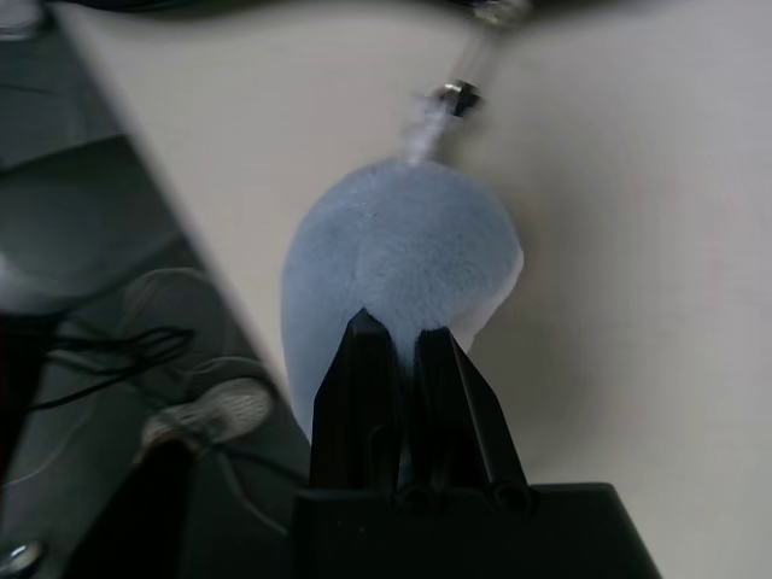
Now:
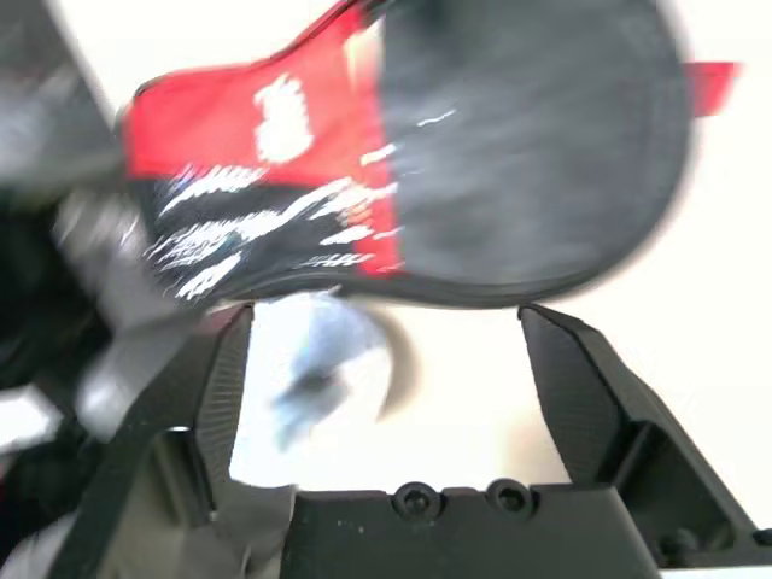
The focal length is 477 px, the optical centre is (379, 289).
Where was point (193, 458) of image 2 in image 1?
on the gripper
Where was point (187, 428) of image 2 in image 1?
on the gripper
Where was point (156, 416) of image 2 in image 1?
on the gripper
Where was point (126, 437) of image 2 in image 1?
on the gripper
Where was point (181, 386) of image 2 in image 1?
on the gripper
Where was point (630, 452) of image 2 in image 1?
on the gripper
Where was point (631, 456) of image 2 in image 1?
on the gripper
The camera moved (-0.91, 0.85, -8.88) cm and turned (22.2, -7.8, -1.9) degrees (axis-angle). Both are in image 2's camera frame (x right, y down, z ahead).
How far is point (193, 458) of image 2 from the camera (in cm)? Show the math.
Same point in image 1: it moves with the camera, so can't triangulate
Estimated depth ≈ 8.3 cm
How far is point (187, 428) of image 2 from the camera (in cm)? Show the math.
Same point in image 1: it moves with the camera, so can't triangulate
Estimated depth ≈ 7.9 cm
